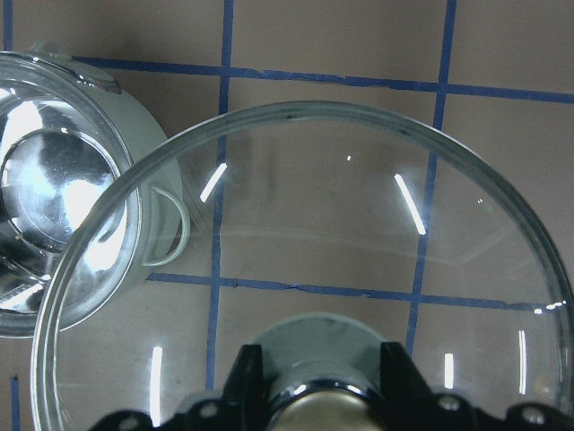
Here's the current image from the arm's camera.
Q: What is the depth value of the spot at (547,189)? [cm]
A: 46.4 cm.
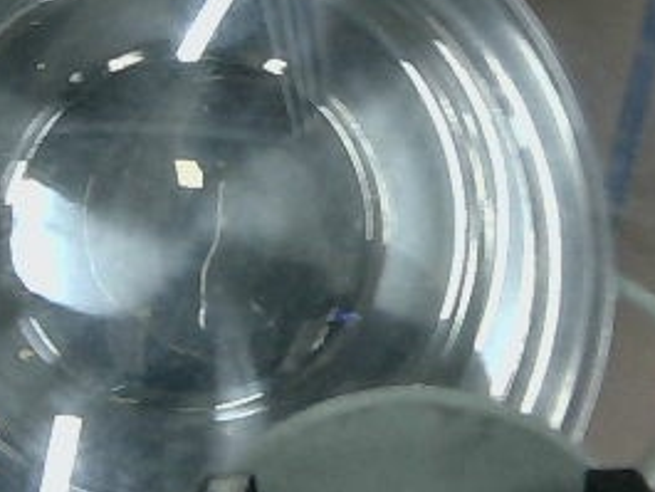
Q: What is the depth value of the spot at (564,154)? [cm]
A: 28.6 cm.
